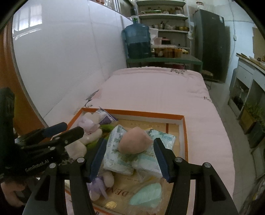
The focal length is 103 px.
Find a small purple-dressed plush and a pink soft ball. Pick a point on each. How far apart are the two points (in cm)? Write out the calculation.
Small purple-dressed plush: pixel (99, 183), depth: about 12.8 cm
Pink soft ball: pixel (134, 142), depth: about 14.0 cm
Offset in the image plane: about 8.9 cm
Depth offset = 14.0 - 12.8 = 1.2 cm
Straight-line distance = sqrt(offset in the image plane^2 + depth offset^2) = sqrt(8.9^2 + 1.2^2) = 9.0 cm
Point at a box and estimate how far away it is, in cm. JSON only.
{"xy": [184, 132], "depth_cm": 19.3}
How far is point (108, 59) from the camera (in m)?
0.621
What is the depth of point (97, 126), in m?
0.191
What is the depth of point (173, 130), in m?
0.229
